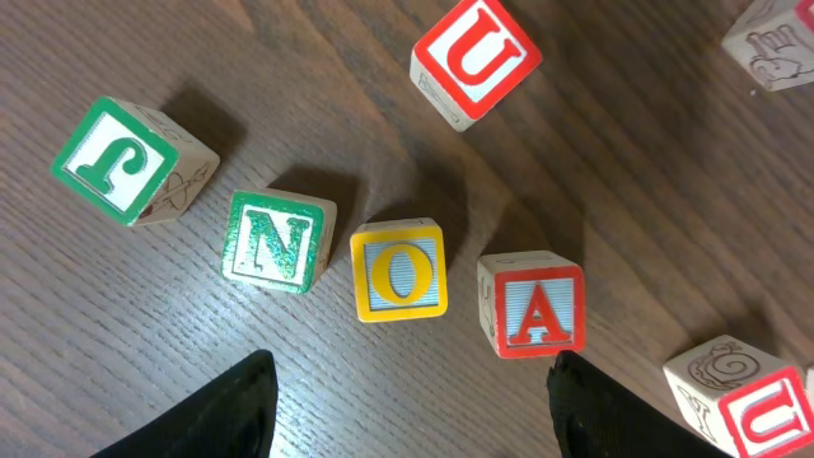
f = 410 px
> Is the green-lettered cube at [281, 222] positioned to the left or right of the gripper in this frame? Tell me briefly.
left
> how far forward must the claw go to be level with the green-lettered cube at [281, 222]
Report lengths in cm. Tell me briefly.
Around 4.7 cm forward.
